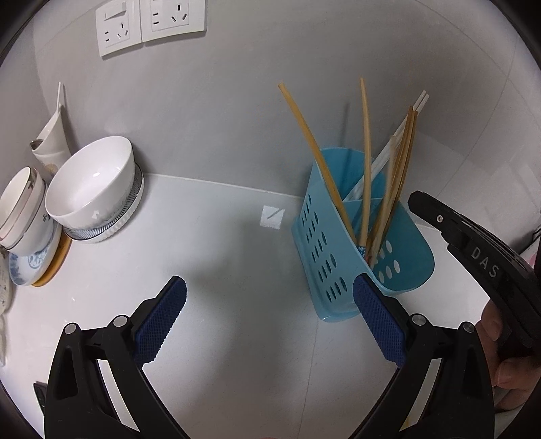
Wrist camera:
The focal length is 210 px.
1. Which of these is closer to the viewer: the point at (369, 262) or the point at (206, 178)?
the point at (369, 262)
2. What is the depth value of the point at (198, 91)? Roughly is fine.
8 inches
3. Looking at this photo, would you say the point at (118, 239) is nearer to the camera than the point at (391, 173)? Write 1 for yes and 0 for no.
0
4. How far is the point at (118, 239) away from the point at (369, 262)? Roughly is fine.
14 inches
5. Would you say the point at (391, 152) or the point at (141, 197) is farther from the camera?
the point at (141, 197)
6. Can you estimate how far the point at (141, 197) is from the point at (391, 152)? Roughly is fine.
15 inches
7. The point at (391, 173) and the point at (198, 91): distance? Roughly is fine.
9 inches
